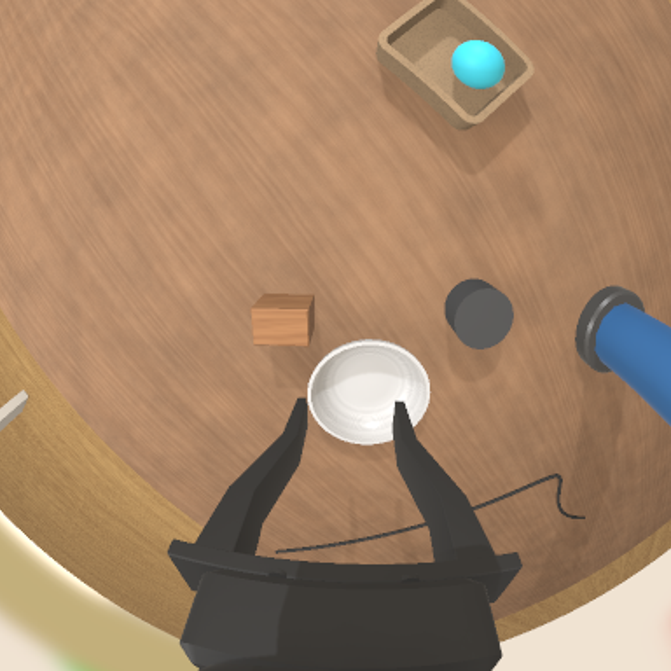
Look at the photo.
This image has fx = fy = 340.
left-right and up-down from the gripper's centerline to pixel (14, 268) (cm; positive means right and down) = (-40.5, -7.6)
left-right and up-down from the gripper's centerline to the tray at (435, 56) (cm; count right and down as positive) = (6.3, -22.5)
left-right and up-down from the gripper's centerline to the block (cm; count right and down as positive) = (-4.9, -1.9)
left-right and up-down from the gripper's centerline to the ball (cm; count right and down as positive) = (8.5, -20.5)
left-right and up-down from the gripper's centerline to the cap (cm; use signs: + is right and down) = (9.7, -2.1)
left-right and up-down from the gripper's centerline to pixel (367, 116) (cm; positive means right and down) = (1.0, -16.9)
